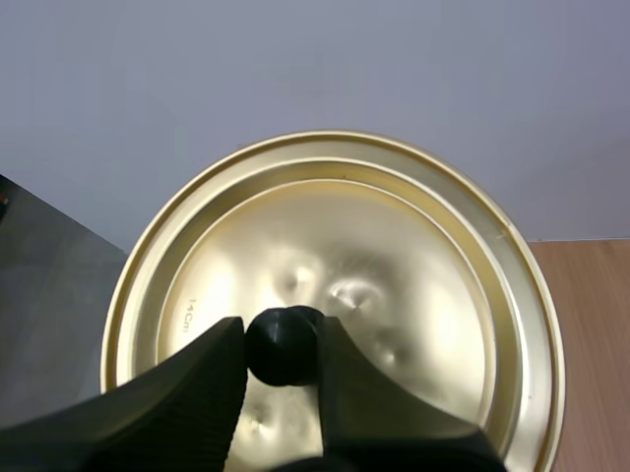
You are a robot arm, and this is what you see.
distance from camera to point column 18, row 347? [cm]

145

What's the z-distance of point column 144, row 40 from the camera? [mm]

262

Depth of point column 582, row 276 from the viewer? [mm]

449

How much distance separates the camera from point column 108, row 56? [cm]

28

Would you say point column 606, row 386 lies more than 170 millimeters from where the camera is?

yes

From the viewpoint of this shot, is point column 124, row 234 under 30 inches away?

yes

